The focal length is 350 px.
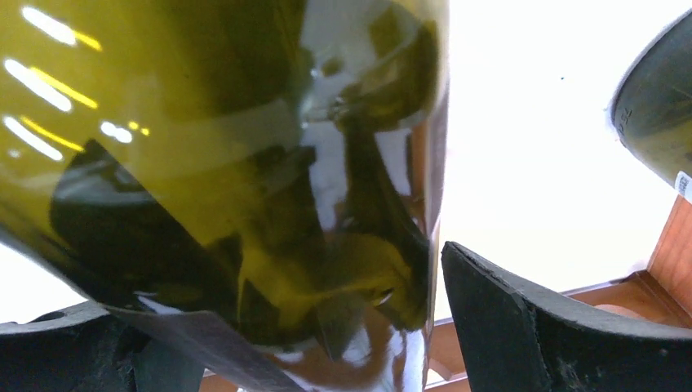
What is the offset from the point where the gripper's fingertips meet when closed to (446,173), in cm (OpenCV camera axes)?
(4.7, -3.1, 0.3)

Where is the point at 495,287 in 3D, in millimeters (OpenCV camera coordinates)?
(41, 24, 96)

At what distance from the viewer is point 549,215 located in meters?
0.204

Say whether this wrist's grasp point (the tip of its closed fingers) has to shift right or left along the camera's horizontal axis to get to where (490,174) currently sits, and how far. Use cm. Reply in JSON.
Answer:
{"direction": "right", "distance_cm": 6.9}

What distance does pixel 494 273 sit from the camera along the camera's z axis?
0.341 feet

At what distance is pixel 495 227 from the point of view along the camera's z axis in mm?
198

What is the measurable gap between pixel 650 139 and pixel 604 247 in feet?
0.543

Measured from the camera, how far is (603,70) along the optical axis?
13.2 cm

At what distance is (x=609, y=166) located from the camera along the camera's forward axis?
0.182 metres

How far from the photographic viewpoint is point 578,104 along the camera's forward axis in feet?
0.464

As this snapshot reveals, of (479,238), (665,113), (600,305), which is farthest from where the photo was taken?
(600,305)

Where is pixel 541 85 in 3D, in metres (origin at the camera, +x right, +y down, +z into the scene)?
(0.072, -0.042, 0.129)

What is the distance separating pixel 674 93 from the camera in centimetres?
12.1

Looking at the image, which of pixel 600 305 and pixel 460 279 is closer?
pixel 460 279

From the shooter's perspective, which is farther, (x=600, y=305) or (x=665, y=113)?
(x=600, y=305)

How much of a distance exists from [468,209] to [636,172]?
10.4 cm

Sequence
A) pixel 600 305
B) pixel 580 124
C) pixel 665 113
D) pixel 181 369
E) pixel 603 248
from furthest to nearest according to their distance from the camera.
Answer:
pixel 600 305, pixel 603 248, pixel 580 124, pixel 665 113, pixel 181 369

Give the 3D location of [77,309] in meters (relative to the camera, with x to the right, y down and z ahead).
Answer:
(-0.060, 0.025, 0.078)

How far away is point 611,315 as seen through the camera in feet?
0.247

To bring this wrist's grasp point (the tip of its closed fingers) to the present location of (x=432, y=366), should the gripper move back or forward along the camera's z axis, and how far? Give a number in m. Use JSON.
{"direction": "forward", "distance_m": 0.108}

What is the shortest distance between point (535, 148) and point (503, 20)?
0.069 meters

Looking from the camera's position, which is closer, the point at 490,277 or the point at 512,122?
the point at 490,277

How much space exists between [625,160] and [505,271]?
12.9 centimetres

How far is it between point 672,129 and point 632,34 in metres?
0.036

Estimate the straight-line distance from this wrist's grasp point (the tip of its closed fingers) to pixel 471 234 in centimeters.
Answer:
8.8

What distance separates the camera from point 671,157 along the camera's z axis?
12.6cm

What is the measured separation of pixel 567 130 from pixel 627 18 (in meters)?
0.047
